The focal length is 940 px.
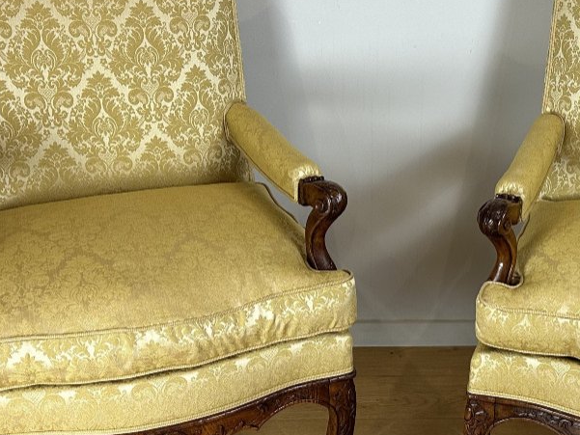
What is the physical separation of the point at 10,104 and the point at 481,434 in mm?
1113

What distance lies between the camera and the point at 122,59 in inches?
76.9

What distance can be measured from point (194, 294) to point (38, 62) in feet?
2.14

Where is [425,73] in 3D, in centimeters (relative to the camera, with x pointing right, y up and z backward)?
(33, 35, -225)

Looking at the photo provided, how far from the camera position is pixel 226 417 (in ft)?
5.37

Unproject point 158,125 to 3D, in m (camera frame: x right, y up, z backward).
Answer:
(-0.27, 0.19, -1.97)

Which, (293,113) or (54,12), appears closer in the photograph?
(54,12)

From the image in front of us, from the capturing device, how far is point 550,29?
2.02 m

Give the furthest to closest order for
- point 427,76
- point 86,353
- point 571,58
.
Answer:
1. point 427,76
2. point 571,58
3. point 86,353

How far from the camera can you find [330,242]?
7.98 ft

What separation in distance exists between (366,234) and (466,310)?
13.5 inches

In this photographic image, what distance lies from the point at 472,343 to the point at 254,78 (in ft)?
3.03

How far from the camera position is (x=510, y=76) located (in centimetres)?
223

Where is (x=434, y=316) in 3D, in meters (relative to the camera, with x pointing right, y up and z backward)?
(0.39, -0.27, -2.48)

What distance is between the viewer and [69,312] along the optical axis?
1.54 m

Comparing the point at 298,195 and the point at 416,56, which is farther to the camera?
the point at 416,56

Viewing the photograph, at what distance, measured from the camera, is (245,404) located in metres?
1.64

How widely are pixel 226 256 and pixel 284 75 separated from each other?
29.9 inches

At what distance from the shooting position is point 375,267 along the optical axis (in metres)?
2.46

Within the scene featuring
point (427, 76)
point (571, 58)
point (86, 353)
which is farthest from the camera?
point (427, 76)

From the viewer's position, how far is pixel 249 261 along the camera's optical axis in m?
1.64

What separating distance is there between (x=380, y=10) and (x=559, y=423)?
1.07 m

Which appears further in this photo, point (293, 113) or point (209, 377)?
point (293, 113)
